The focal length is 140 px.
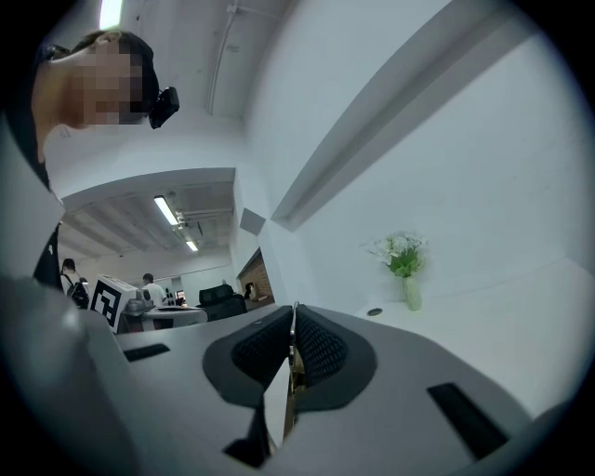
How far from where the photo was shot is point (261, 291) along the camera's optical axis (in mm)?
2695

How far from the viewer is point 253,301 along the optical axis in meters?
2.02

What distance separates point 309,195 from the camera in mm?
916

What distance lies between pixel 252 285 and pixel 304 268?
2.13 meters

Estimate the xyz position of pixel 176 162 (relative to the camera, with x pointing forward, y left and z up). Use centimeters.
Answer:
(103.1, 119.3, 74.3)

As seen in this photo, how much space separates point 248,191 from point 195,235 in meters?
4.14

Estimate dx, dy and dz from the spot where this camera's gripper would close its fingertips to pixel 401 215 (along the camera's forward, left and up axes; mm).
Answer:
(352, -402, 137)

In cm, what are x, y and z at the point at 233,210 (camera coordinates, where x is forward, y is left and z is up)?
(338.7, 162.1, 68.7)

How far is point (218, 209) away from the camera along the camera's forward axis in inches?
126.20

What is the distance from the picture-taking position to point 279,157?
850 millimetres

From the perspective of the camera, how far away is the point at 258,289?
2.87 m

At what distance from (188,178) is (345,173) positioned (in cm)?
150.5

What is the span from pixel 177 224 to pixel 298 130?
12.585ft

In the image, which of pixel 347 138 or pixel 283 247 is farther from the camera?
pixel 283 247

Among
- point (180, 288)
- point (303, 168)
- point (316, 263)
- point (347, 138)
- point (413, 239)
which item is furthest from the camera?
point (180, 288)

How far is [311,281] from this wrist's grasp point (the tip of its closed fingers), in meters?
0.99

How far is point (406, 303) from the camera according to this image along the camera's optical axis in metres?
0.45

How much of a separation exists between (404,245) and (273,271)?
100.7 centimetres

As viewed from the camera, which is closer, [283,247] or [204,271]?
[283,247]

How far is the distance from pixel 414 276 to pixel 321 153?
0.64m

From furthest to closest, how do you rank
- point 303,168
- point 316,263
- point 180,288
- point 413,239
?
point 180,288 > point 316,263 > point 303,168 > point 413,239

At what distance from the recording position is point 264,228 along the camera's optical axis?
1210 mm

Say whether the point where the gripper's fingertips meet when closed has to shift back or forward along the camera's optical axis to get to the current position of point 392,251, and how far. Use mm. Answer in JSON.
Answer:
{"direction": "forward", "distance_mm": 262}

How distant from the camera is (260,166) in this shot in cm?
115.2

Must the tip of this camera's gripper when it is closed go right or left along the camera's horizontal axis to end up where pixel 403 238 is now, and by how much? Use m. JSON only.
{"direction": "right", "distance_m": 0.318}

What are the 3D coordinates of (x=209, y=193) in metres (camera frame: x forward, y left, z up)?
(2.892, 2.038, 1.016)
